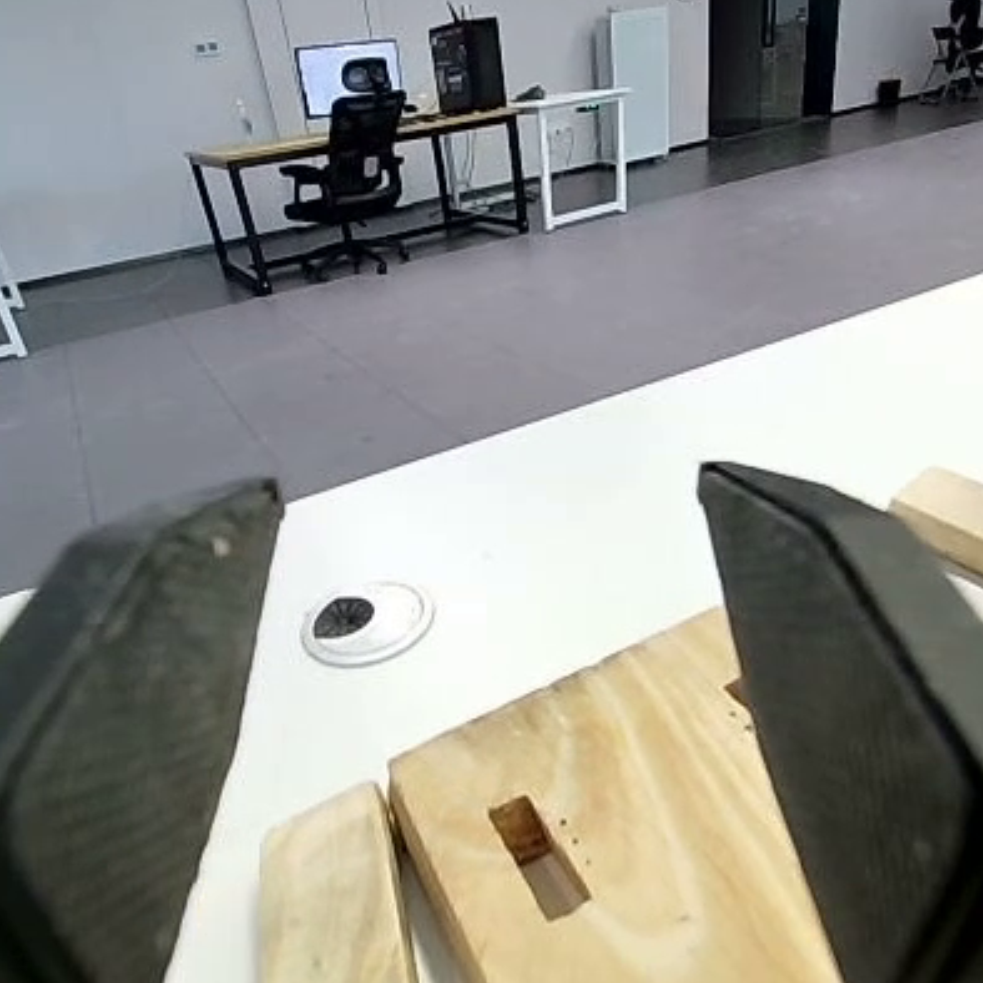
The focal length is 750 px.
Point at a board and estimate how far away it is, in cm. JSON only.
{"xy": [338, 946], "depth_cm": 19.0}
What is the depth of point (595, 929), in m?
0.172
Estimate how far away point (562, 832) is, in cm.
19.5
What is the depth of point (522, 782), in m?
0.211
